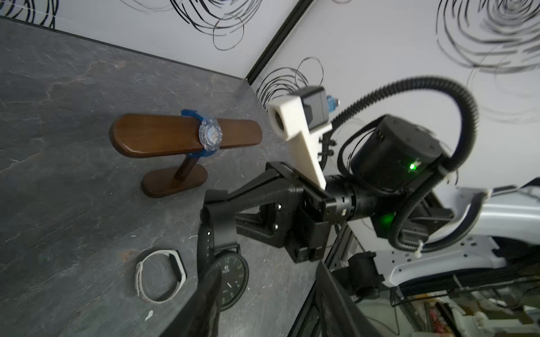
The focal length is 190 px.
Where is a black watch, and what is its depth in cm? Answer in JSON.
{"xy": [218, 247], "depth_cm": 14.6}
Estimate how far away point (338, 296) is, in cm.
7.2
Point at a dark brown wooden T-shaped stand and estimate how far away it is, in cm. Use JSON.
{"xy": [145, 136], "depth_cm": 21.3}
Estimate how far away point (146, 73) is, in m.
0.467
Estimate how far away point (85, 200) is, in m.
0.268
